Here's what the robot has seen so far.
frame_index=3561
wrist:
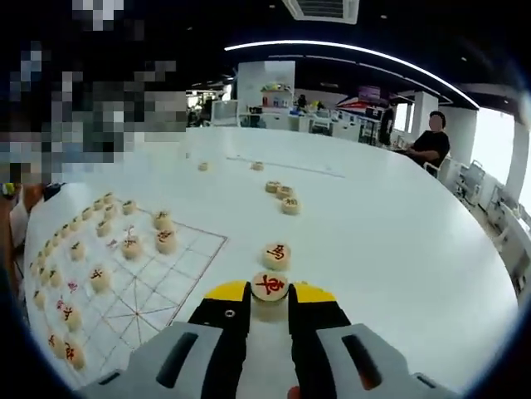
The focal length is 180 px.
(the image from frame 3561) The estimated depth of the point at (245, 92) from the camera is 4.297 metres.
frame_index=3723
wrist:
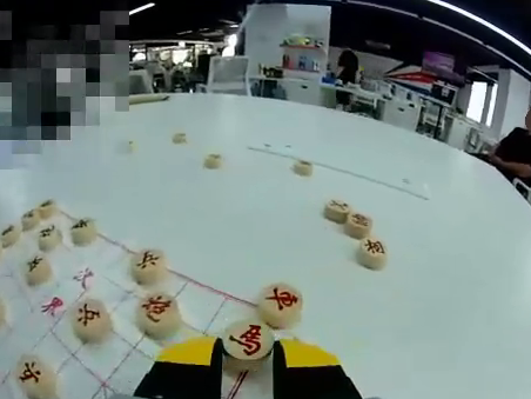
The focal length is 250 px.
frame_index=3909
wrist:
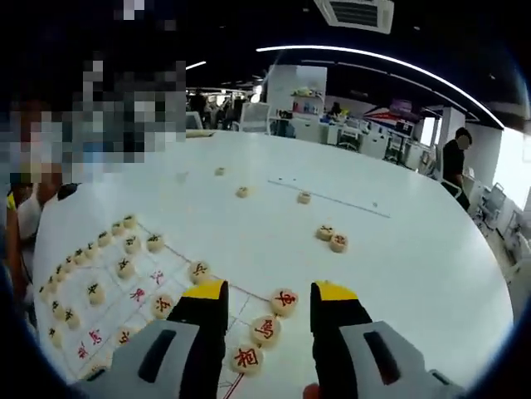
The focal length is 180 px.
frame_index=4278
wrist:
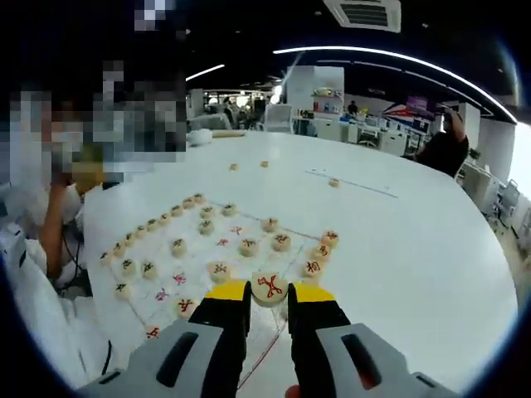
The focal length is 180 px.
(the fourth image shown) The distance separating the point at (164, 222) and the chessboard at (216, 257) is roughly 0.141 metres.
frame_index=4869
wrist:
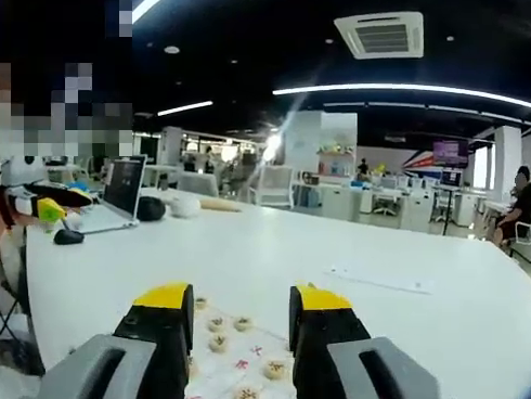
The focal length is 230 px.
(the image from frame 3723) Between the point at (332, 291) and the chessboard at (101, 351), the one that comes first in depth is the chessboard at (101, 351).
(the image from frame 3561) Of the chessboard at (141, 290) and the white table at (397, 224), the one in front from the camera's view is the chessboard.
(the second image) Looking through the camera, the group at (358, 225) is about 0.215 metres away.
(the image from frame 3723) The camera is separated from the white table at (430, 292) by 0.162 metres.
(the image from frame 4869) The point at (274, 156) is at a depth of 5.224 metres.
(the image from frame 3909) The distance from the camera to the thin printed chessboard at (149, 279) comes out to 0.159 metres.
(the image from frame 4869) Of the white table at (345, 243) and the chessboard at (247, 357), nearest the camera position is the chessboard.
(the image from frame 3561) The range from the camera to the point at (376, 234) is 0.198 metres.
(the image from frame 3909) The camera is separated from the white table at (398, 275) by 0.178 metres.
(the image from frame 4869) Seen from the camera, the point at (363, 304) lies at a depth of 0.396 metres.
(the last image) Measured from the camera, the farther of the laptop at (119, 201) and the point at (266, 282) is the laptop at (119, 201).
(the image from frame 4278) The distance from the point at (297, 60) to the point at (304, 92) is 1.071 metres.
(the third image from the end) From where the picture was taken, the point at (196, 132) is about 0.996 metres away.
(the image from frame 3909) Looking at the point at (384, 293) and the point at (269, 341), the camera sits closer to the point at (269, 341).
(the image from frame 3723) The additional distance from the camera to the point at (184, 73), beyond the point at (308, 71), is 0.906 metres.
